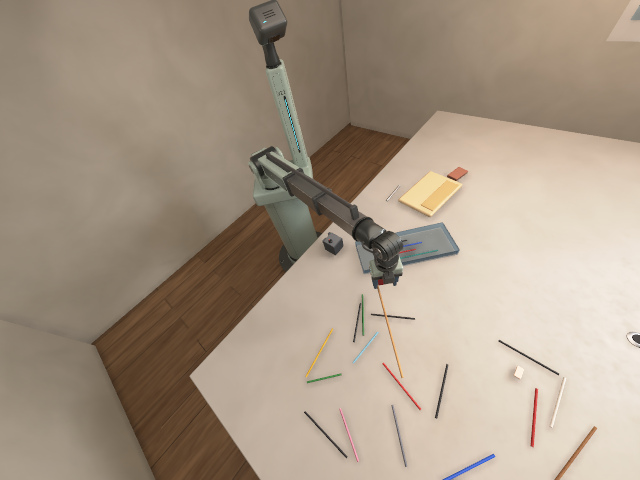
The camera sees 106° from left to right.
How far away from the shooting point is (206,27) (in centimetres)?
164.6

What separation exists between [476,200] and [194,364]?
2.08 m

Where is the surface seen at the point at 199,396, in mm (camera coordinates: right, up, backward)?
(-794, -1031, -1583)

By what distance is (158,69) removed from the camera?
5.085 ft

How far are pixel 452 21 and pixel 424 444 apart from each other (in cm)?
273.1

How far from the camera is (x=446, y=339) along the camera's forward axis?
883 millimetres

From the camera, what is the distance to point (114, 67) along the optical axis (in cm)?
139.8

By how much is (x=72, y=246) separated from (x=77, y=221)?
18.2 centimetres

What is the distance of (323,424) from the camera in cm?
79.8

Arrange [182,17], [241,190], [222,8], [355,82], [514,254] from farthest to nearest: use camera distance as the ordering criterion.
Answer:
1. [355,82]
2. [241,190]
3. [222,8]
4. [182,17]
5. [514,254]

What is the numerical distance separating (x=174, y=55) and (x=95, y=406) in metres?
2.27

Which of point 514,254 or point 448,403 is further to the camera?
point 514,254

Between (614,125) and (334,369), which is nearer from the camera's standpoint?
(334,369)

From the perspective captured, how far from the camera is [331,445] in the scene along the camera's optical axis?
76.3 cm

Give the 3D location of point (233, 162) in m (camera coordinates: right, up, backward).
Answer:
(-0.805, 0.722, -2.237)

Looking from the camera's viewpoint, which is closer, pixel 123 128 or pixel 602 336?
pixel 602 336

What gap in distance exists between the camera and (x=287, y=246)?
5.959 ft

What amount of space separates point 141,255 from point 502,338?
239.8 cm

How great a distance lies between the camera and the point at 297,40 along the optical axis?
2.20 m

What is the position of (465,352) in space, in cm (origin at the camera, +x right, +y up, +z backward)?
(51.4, -39.7, -84.8)

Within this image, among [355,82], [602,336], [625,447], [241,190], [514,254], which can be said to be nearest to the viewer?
[625,447]

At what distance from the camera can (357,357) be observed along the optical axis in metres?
0.89

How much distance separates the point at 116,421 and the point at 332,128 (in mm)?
3340
